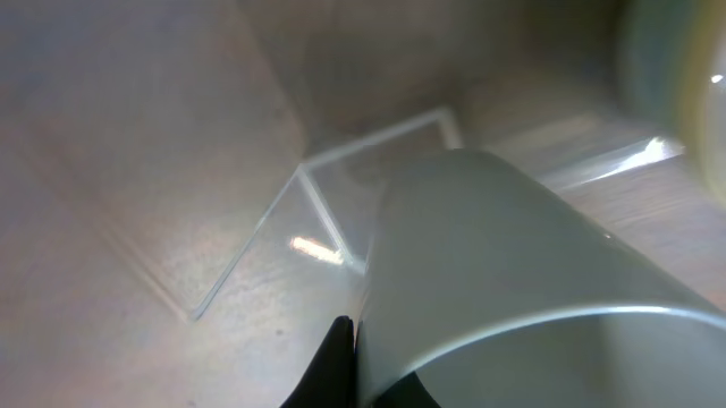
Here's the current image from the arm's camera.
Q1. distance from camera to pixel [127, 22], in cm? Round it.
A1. approximately 14 cm

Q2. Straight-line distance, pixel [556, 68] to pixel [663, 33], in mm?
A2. approximately 39 mm

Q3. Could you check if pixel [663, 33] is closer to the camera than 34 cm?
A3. yes

